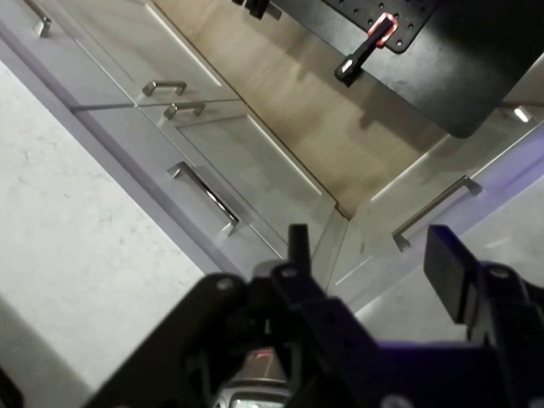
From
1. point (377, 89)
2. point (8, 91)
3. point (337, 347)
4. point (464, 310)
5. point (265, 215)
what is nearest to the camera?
point (337, 347)

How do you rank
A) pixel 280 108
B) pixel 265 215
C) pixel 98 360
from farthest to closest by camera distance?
pixel 280 108
pixel 265 215
pixel 98 360

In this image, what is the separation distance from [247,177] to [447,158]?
0.462 m

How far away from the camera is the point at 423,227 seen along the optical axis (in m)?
0.601

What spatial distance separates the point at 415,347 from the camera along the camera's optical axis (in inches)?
3.72

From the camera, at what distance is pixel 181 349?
0.092 m

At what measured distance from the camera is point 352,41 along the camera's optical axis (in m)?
0.610

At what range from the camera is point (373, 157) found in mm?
1404

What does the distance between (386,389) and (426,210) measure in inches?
23.77

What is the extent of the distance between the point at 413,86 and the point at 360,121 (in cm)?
79.6

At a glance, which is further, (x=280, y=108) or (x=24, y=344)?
(x=280, y=108)

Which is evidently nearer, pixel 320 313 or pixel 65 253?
pixel 320 313

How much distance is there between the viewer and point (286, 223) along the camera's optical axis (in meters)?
0.922

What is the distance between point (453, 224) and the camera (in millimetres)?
512

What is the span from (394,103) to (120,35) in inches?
32.83

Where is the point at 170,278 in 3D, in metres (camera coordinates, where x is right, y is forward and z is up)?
(-0.139, 0.581, -0.103)

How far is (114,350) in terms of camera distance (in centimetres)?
63.6

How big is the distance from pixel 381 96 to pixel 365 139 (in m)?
0.147

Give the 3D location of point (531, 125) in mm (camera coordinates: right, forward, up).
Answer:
(419, 652, 127)

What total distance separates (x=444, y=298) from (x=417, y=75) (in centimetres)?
53.2

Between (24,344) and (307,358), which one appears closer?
(307,358)

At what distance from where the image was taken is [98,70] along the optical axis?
80.0 cm

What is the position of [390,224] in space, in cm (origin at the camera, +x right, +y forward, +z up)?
(24.1, 83.4, -4.1)
